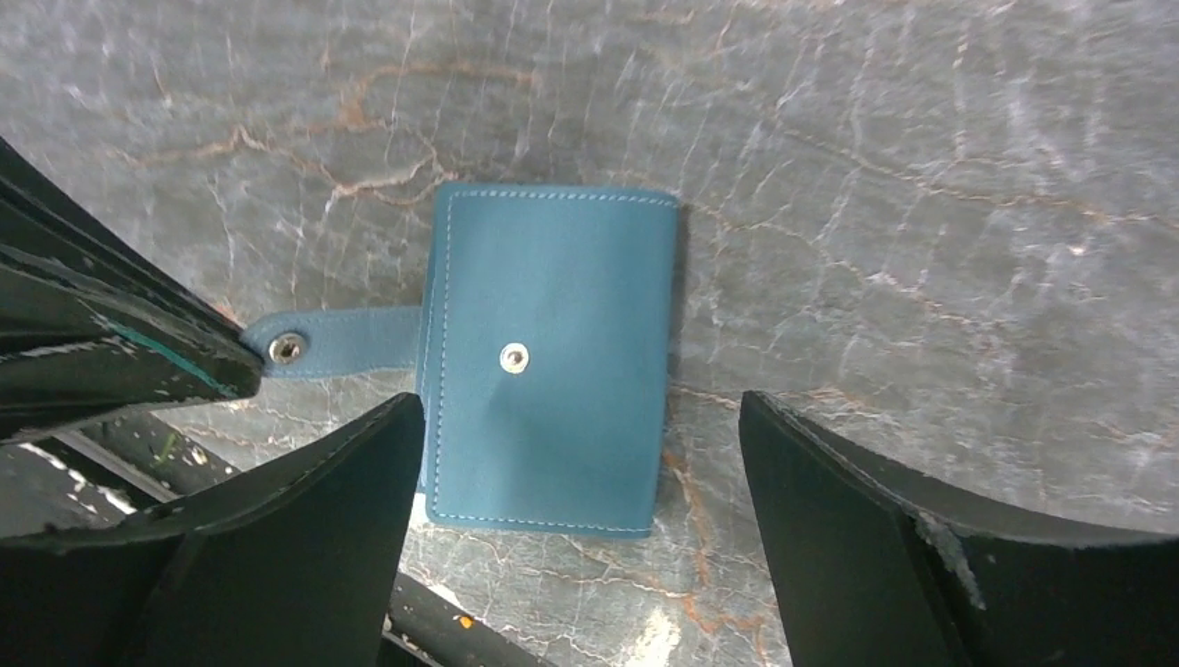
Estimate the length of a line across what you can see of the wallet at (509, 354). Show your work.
True size ≈ 11.7 cm
Opposite edges: (243, 336), (666, 366)
Size in the image = √((666 - 243)² + (366 - 336)²) = 424 px
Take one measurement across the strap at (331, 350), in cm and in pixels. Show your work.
True size ≈ 1.9 cm
Opposite edges: (330, 311), (333, 376)
Size in the image = √((333 - 330)² + (376 - 311)²) = 65 px
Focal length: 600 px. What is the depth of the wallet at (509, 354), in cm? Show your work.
Distance from the camera = focal length × true size / size in the image = 600 × 11.7 / 424 = 16.6 cm
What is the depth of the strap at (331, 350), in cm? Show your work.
Distance from the camera = focal length × true size / size in the image = 600 × 1.9 / 65 = 17.5 cm
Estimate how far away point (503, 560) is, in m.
0.202
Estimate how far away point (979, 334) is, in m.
0.178
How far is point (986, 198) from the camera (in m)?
0.178
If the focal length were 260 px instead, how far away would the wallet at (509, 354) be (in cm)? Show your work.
Distance from the camera = focal length × true size / size in the image = 260 × 11.7 / 424 = 7.2 cm
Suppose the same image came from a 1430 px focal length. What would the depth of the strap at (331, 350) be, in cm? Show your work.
Distance from the camera = focal length × true size / size in the image = 1430 × 1.9 / 65 = 41.8 cm
